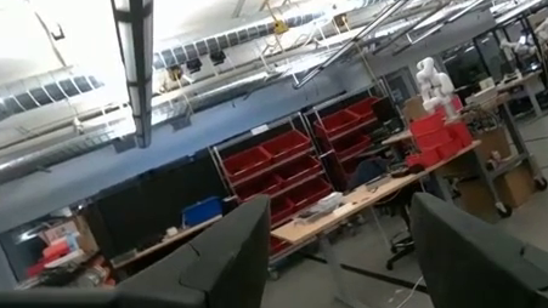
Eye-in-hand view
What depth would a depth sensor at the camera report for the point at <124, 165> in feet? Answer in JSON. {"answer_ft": 16.6}
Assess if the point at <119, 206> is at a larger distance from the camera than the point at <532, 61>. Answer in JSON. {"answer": false}
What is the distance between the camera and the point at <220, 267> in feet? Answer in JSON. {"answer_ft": 0.2}
